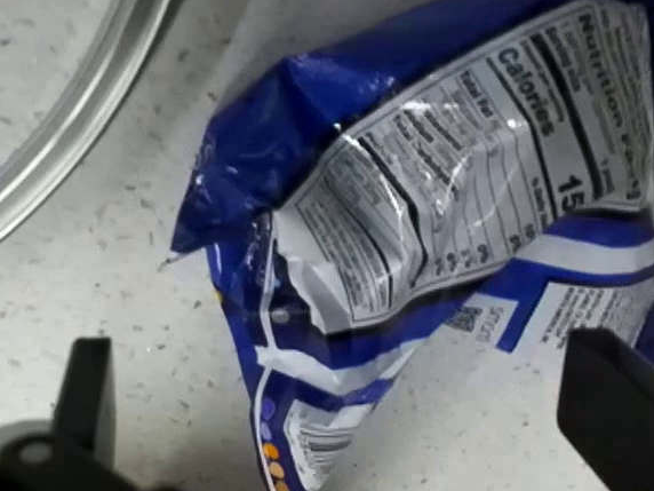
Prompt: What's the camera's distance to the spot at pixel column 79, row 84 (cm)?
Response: 20.4 centimeters

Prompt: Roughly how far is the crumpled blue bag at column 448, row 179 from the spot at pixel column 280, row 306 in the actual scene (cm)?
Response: 5.6 centimeters

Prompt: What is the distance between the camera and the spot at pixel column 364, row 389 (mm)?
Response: 217 millimeters

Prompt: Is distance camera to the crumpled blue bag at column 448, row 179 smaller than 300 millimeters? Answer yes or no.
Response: yes

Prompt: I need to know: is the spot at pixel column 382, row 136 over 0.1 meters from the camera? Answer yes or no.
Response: yes

